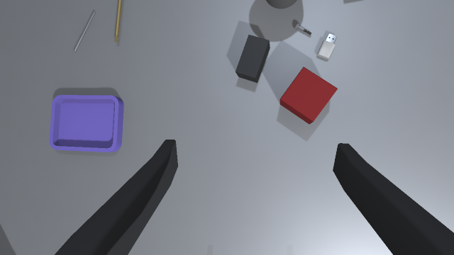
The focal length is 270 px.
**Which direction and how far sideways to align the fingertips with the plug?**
Probably 11 cm right.

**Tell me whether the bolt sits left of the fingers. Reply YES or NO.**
NO

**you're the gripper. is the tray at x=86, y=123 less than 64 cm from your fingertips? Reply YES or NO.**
YES

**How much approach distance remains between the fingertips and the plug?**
27 cm ahead.

